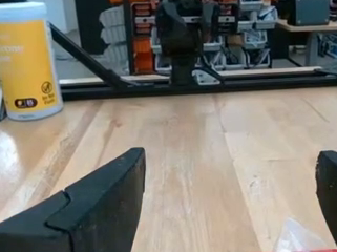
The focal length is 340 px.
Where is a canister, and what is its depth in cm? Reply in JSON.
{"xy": [20, 59], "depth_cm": 53.5}
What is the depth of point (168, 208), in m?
0.356
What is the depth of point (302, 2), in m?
2.060
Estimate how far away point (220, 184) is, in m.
0.391
